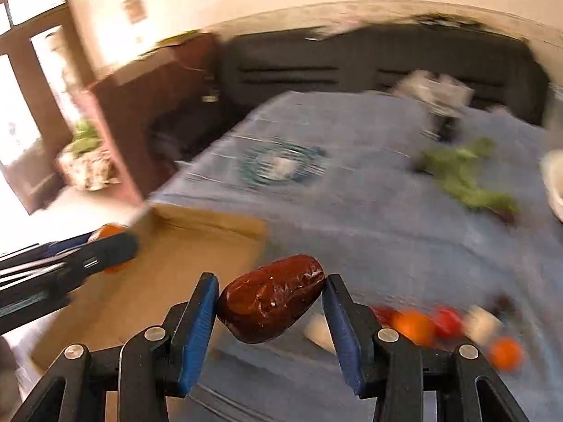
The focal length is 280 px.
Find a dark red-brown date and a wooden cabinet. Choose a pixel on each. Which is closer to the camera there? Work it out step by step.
Dark red-brown date: pixel (271, 304), depth ≈ 11.0 cm
Wooden cabinet: pixel (145, 106), depth ≈ 142.9 cm
Comparison: 11.0 < 142.9
Answer: dark red-brown date
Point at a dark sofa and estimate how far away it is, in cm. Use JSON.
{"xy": [364, 65], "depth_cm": 114.7}
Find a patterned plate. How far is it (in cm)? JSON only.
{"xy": [282, 163], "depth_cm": 48.4}
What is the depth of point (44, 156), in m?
2.422
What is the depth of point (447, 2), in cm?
89.3
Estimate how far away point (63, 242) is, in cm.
15.9
